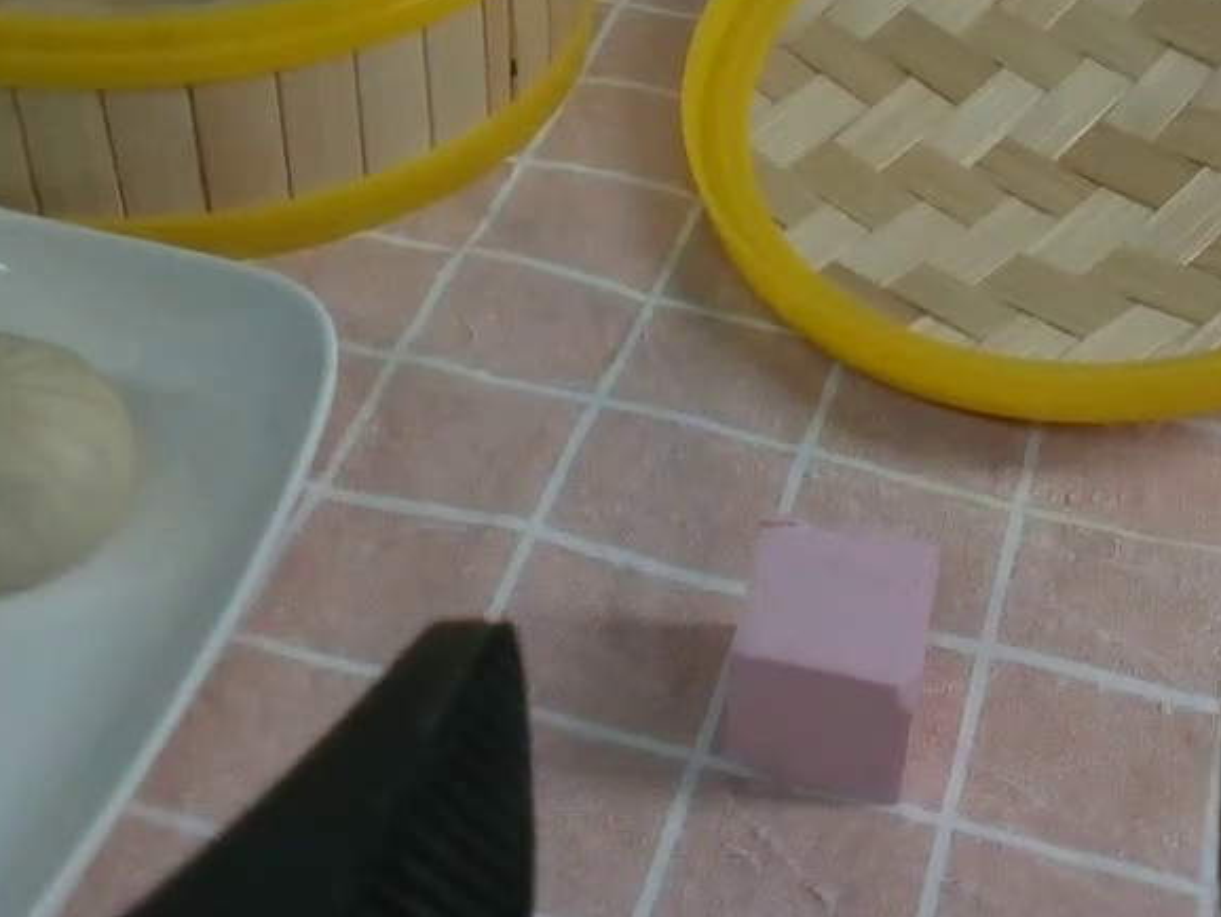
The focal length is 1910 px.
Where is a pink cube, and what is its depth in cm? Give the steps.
Pixel: (824, 670)
Endpoints: (807, 787), (848, 530)
Size in pixels = √((848 - 807)² + (787 - 530)²) = 260 px
True size ≈ 4.8 cm
Distance from the camera = focal length · true size / size in pixels = 1910 · 4.8 / 260 = 35.3 cm
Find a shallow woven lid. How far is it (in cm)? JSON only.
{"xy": [1143, 94], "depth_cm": 49.3}
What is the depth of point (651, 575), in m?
0.393
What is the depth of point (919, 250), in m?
0.465
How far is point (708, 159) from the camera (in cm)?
48.6
